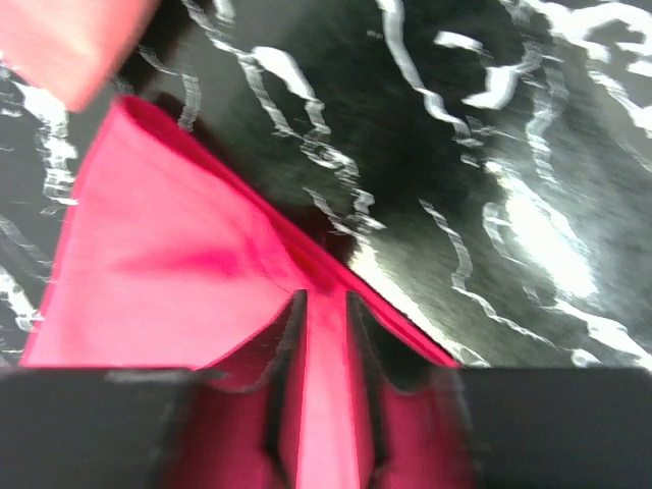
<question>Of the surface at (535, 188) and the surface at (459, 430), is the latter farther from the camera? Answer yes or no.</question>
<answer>No.</answer>
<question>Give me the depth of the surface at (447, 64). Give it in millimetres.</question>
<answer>137 mm.</answer>
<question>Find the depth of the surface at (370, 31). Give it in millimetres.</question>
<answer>140 mm.</answer>
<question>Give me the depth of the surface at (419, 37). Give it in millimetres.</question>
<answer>136 mm.</answer>
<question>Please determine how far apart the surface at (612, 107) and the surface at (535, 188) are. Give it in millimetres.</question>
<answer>34 mm.</answer>
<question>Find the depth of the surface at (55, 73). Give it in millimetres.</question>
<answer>150 mm.</answer>
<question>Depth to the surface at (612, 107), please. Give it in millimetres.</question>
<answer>130 mm.</answer>
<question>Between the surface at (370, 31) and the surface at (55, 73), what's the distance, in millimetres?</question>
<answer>120 mm.</answer>
